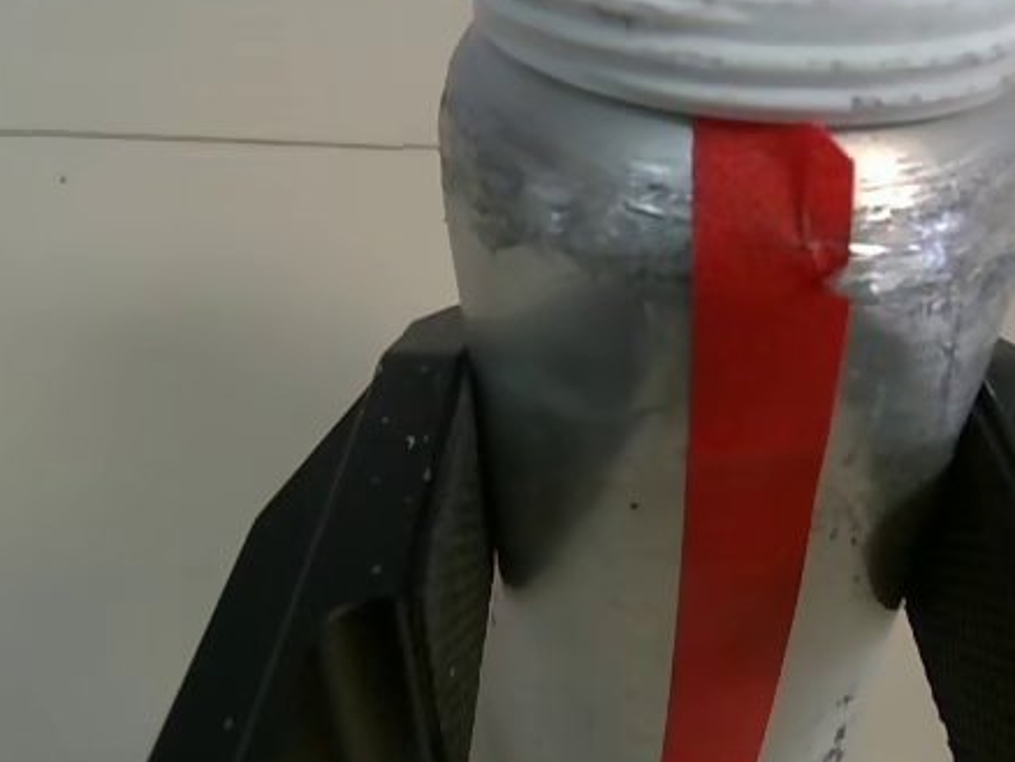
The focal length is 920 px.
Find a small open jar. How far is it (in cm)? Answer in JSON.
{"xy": [747, 411], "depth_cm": 6.1}
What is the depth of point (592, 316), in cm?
6.0
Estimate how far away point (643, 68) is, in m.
0.056
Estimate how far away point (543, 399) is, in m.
0.066
